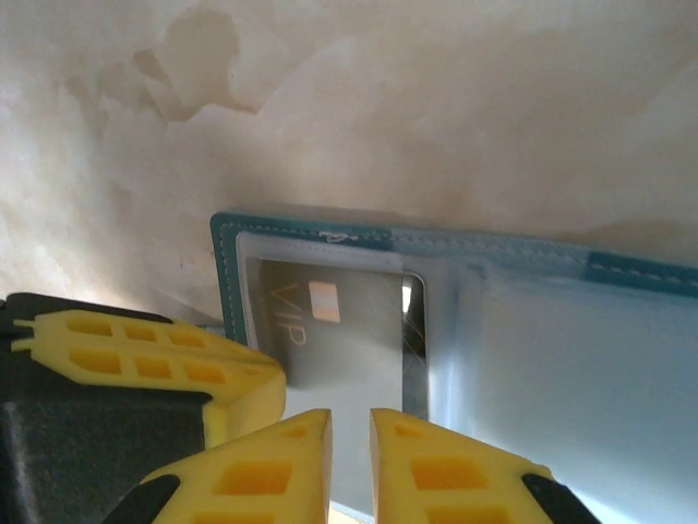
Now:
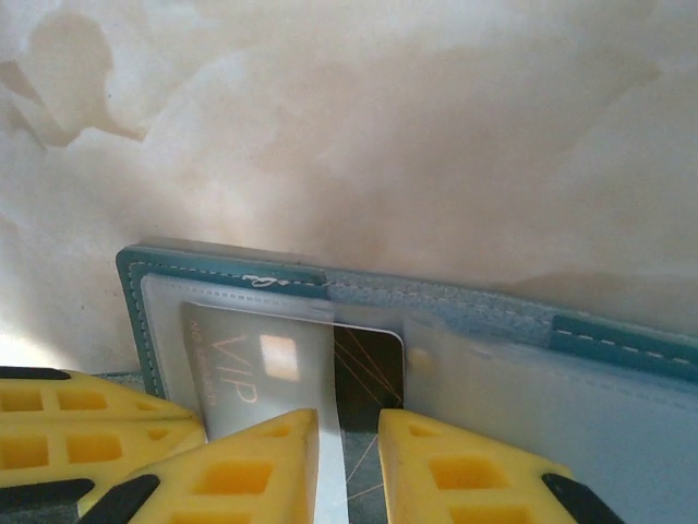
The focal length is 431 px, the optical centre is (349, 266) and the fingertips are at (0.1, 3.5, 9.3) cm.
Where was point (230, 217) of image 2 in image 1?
[329, 180]
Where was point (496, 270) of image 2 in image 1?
[566, 220]
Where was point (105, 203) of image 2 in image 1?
[213, 170]
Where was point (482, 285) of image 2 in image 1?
[549, 234]
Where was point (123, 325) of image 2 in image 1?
[214, 280]
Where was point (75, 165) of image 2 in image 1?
[192, 137]
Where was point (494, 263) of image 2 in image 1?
[564, 214]
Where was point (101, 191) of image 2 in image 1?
[212, 159]
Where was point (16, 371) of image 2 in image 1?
[132, 313]
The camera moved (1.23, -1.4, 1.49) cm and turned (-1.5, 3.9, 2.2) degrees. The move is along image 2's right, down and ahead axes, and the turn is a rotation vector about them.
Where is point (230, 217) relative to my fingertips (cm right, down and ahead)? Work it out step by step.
In image 1: (329, 180)
Lens distortion: small
Without the rotation = (329, 180) rotated by (1.5, -3.9, -2.2) degrees = (296, 169)
Shift in x = 296 - 230 = 66 px
Pixels from centre = 296 - 349 = -53 px
Depth = (focal length * move right - pixels from centre * move ahead) / shift = (431 * 1.23 - (-53) * 1.49) / 66 = (530.13 - (-78.97)) / 66 = 609.1 / 66 = 9.2 cm
Right of the camera = (x - centre x) * depth / focal length = (230 - 349) * 9.2 / 431 = -2.5 cm
Down from the camera = (y - centre y) * depth / focal length = (217 - 266) * 9.2 / 431 = -1.0 cm
From the fingertips = (right, down, depth) - fingertips = (-2.5, -1.0, 9.2) - (0.1, 3.5, 9.3) = (-2.6, -4.5, -0.1) cm
Between the fingers? no
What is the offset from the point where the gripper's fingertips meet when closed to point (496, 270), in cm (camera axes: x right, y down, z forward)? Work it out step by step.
In image 1: (566, 220)
Lens distortion: small
Without the rotation = (566, 220) rotated by (1.5, -3.9, -2.2) degrees = (529, 203)
Shift in y = 203 - 270 = -67 px
Pixels from centre = 203 - 266 = -63 px
Depth = (focal length * move down - pixels from centre * move ahead) / shift = (431 * (-1.4) - (-63) * 1.49) / (-67) = (-603.4 - (-93.87)) / (-67) = -509.53 / (-67) = 7.6 cm
Right of the camera = (x - centre x) * depth / focal length = (496 - 349) * 7.6 / 431 = 2.6 cm
Down from the camera = (y - centre y) * depth / focal length = (270 - 266) * 7.6 / 431 = 0.1 cm
From the fingertips = (right, down, depth) - fingertips = (2.6, 0.1, 7.6) - (0.1, 3.5, 9.3) = (2.5, -3.4, -1.7) cm
Between the fingers? no
